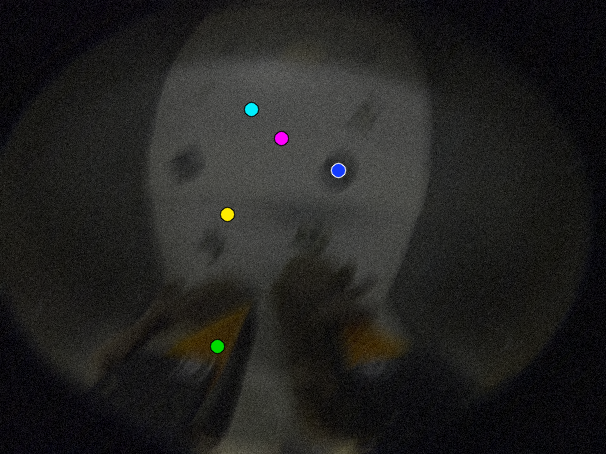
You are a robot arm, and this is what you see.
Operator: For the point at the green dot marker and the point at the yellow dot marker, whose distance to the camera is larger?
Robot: The point at the yellow dot marker
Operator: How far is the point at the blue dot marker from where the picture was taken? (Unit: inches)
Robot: 8.5 in
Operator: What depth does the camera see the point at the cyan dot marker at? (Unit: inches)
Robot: 7.2 in
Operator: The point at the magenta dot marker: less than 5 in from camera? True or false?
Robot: False
